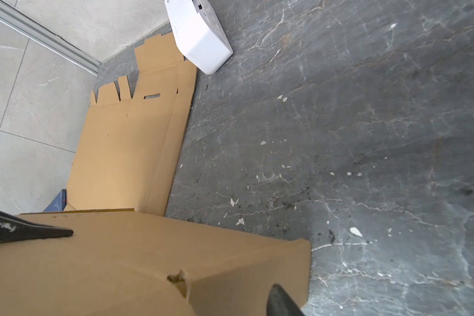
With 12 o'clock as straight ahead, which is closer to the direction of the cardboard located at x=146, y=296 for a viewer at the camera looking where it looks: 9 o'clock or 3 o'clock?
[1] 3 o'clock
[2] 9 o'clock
[2] 9 o'clock

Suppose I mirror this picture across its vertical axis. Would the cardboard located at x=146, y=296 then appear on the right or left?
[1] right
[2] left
[1] right

